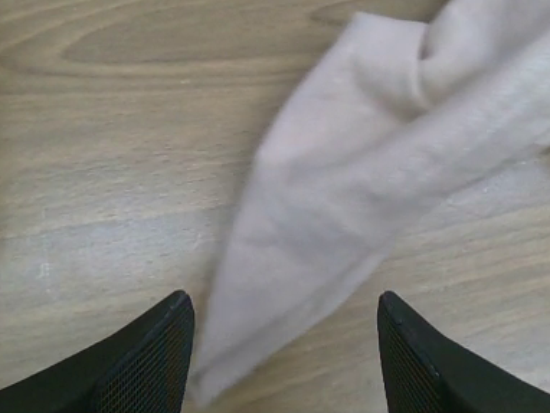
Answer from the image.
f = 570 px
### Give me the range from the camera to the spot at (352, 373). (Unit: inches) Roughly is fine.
8 in or so.

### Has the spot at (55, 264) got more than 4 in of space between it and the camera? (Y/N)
Y

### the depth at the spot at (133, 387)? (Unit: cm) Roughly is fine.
Maybe 10 cm.

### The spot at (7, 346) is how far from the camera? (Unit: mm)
Depth: 205 mm.

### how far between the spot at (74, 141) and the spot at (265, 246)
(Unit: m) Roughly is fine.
It's about 0.08 m.

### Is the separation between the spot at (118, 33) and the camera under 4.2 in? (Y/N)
N

